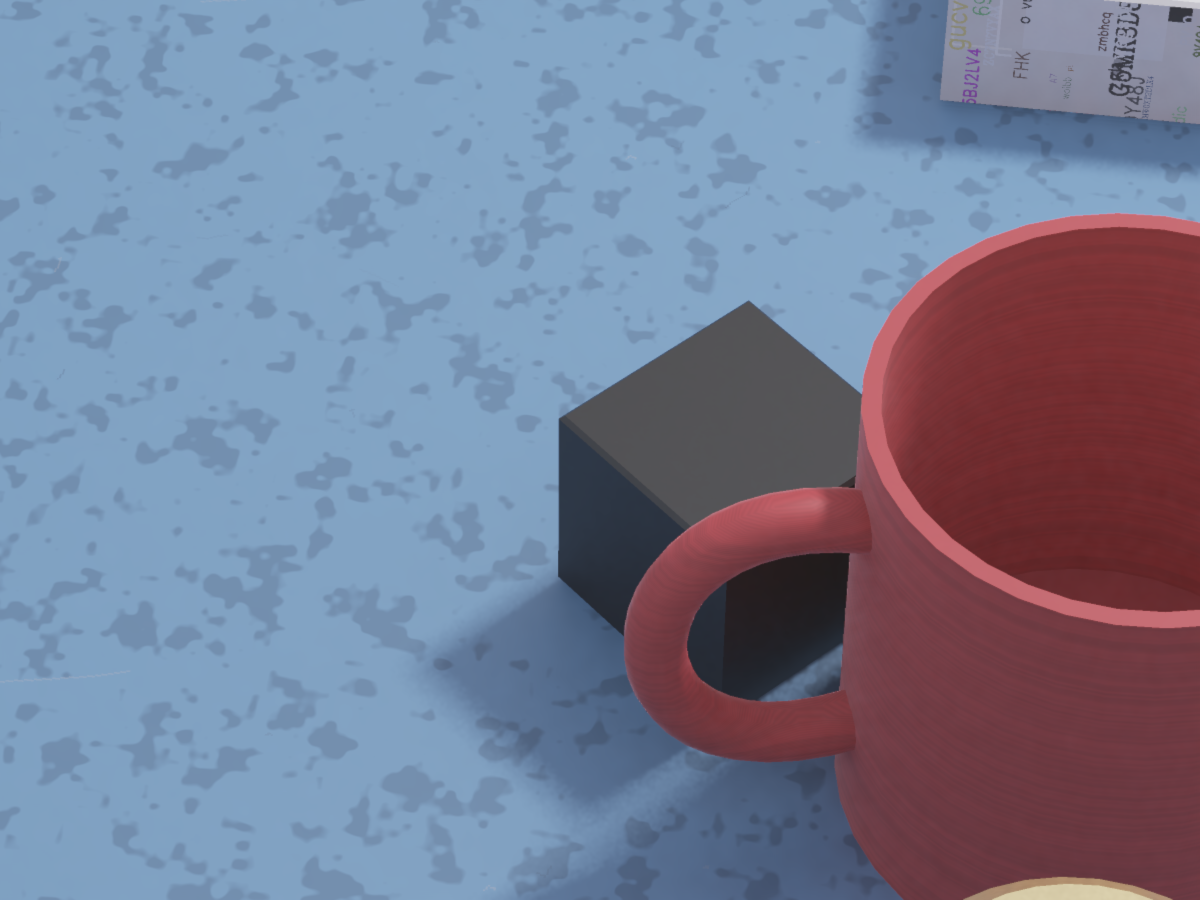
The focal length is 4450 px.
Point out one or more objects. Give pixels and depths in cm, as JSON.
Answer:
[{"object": "cube", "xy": [703, 461], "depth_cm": 72.4}]

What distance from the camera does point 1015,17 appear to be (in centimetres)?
82.2

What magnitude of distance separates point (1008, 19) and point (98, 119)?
171mm

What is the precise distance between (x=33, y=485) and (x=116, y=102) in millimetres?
97

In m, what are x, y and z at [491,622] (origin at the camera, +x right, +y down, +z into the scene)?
(-0.018, 0.029, 0.755)

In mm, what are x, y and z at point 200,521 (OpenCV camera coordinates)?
(-69, 12, 770)

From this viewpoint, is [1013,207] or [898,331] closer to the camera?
[898,331]

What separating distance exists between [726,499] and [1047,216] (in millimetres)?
130

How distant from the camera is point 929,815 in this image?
69.6cm

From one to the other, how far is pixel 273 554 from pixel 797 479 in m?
0.099

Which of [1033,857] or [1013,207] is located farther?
[1013,207]

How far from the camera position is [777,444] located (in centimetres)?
72.6

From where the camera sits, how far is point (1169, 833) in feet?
2.232

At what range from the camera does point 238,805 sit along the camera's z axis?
0.729 metres

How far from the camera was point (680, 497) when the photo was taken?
0.718 m

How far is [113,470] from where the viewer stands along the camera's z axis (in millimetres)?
777

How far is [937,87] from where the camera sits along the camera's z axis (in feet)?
2.767

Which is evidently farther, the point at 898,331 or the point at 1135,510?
the point at 1135,510
